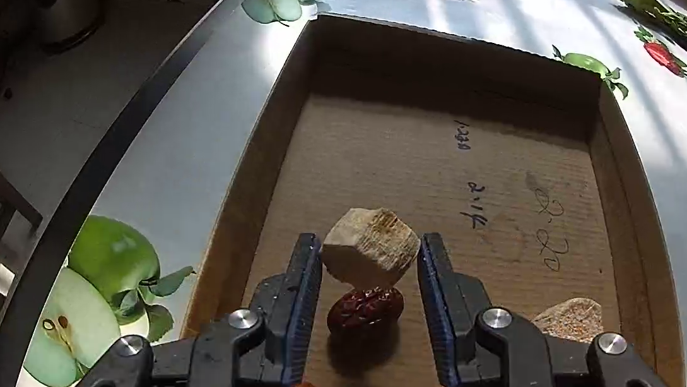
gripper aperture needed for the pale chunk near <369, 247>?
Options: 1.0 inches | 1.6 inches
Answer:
1.0 inches
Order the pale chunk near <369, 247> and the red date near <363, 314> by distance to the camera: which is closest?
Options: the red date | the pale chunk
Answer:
the pale chunk
